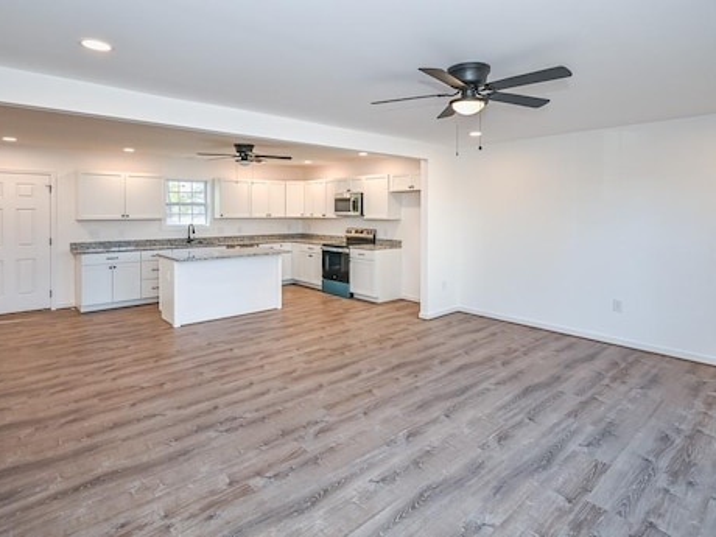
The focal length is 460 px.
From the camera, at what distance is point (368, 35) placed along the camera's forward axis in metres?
2.54

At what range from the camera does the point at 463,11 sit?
7.35 ft

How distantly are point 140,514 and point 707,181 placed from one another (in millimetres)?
5448

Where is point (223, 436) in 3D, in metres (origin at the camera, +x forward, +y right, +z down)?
(3.15, -0.91, 1.14)

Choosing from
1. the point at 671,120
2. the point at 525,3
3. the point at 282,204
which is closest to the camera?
the point at 525,3

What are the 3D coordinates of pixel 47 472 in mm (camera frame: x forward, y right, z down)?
(2716, -1793, 1179)

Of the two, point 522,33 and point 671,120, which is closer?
point 522,33

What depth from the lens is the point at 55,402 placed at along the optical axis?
12.1ft

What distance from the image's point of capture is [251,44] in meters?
2.73

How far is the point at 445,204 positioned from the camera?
6.76 m

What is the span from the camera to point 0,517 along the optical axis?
2323mm

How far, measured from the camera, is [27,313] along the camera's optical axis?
677 cm

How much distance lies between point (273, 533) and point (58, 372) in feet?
10.6

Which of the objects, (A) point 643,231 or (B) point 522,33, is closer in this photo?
(B) point 522,33

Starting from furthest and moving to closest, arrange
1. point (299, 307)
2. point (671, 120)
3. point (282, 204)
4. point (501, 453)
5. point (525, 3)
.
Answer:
point (282, 204)
point (299, 307)
point (671, 120)
point (501, 453)
point (525, 3)

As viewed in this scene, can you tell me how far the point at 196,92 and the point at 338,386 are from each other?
2.72 meters

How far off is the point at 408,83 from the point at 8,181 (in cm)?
619

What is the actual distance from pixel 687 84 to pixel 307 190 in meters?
6.72

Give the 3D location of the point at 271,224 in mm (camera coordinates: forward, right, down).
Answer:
(9618, -1778, -902)

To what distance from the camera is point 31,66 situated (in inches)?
125

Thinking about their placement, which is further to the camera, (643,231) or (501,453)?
(643,231)

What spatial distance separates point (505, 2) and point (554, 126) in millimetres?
3384

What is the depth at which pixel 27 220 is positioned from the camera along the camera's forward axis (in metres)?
6.81
